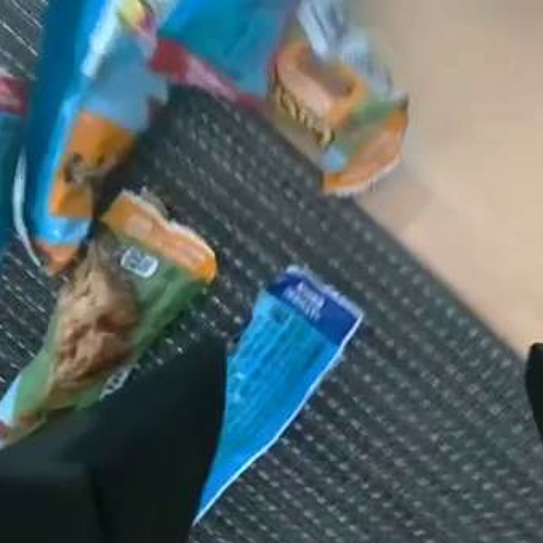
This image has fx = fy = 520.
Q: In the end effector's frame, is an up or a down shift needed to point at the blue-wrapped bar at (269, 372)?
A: Go down.
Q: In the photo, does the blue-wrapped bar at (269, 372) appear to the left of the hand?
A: Yes.
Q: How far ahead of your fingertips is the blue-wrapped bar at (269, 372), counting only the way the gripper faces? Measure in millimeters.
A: Something like 40mm.
